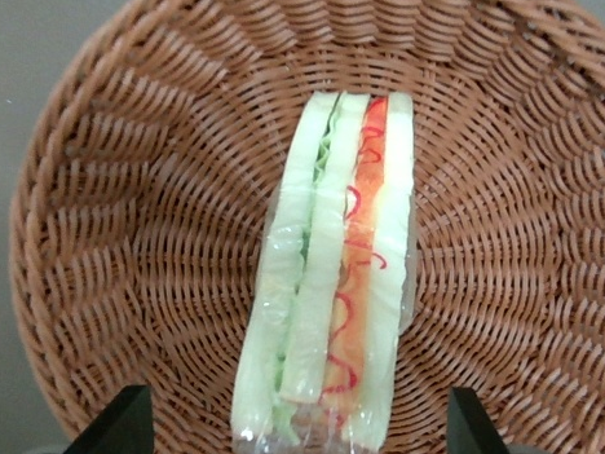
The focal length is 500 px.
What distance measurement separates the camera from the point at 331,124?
0.203 meters

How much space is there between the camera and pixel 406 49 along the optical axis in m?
0.235

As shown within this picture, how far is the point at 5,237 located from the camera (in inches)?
10.97

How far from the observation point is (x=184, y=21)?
20.6 centimetres

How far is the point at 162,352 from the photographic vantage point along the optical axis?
0.273 metres

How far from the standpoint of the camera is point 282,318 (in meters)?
0.158

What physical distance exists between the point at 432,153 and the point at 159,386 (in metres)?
0.184

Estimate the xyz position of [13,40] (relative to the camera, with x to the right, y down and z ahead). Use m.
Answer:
(-0.143, -0.092, 0.261)

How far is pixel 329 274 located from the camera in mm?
165

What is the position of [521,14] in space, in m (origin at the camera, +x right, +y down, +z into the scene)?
(0.085, -0.082, 0.189)

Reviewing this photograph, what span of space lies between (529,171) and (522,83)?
46 millimetres

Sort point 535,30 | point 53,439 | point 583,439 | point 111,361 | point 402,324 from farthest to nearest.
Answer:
point 53,439 > point 111,361 > point 583,439 > point 535,30 > point 402,324

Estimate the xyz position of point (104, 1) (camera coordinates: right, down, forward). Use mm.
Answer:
(-97, -110, 255)

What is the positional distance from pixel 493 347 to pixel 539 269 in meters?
0.047

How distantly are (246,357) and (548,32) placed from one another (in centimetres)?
16.4

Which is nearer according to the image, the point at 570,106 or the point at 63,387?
the point at 570,106

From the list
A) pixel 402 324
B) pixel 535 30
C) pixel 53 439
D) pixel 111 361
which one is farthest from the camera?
pixel 53 439

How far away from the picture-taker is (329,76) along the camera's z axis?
0.238 meters

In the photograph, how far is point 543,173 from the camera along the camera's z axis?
24.1 centimetres

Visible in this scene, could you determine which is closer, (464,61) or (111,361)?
(464,61)

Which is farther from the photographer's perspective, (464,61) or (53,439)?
(53,439)

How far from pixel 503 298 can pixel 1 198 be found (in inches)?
10.49

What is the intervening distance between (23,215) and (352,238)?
0.473 ft
